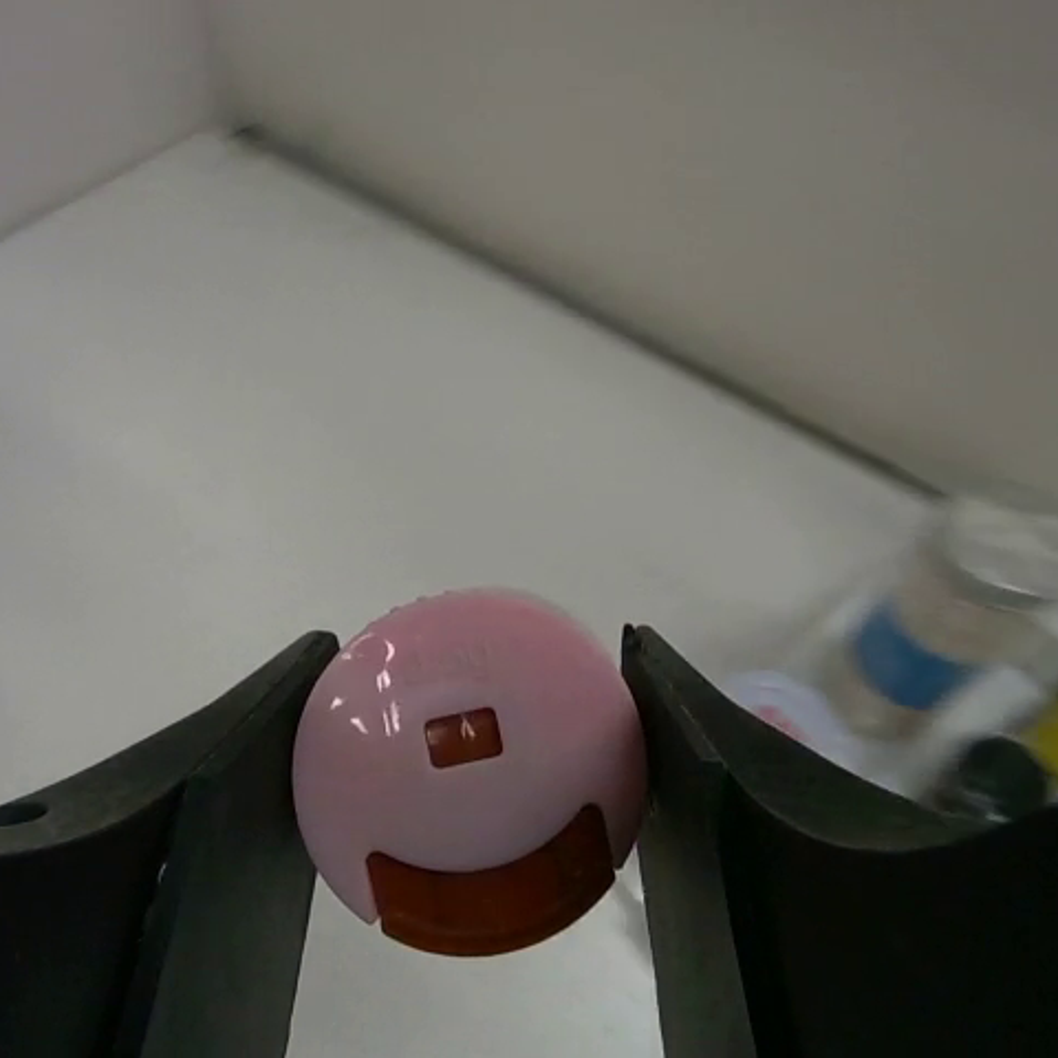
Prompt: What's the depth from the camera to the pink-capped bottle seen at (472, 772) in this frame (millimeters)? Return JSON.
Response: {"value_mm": 108}

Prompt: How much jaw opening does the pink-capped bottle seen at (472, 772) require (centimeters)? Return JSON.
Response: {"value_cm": 4.5}

